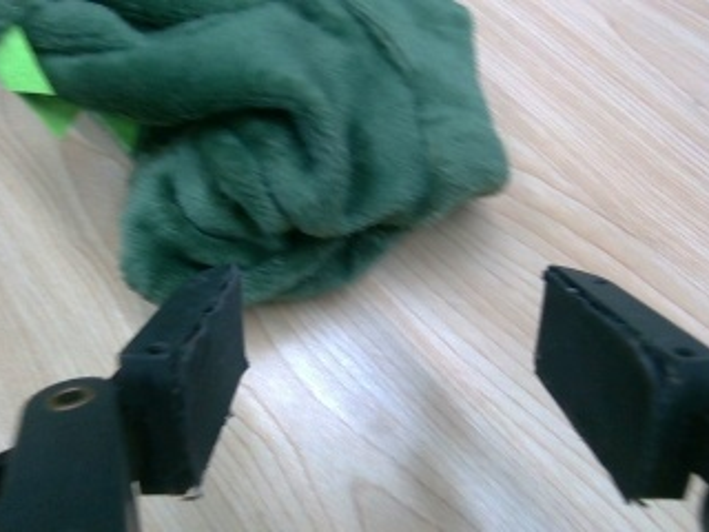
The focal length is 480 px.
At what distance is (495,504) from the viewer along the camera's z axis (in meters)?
0.127

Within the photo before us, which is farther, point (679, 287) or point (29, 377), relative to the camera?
point (679, 287)

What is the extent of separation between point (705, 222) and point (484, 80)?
3.98 inches

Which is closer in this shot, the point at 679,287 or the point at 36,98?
the point at 36,98

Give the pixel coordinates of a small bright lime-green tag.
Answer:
[21, 65]

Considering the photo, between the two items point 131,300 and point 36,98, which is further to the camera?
point 131,300

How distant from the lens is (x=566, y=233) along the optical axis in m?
0.172

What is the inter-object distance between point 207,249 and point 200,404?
5.6 cm

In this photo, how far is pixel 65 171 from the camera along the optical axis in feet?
0.540

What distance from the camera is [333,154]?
0.381 feet

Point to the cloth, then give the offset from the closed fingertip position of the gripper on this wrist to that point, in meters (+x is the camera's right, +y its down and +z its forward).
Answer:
(291, 134), offset (-0.023, -0.040, 0.004)

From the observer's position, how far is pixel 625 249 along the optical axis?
0.560 ft

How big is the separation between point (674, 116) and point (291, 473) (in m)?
0.208

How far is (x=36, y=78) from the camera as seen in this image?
0.364 feet

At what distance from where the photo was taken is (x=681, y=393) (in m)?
0.066

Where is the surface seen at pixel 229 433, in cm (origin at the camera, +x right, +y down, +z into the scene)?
(-3.4, 4.5, 13.0)

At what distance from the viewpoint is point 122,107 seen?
0.114 meters

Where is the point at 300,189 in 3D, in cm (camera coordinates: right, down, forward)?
(-1.3, -1.8, 11.5)
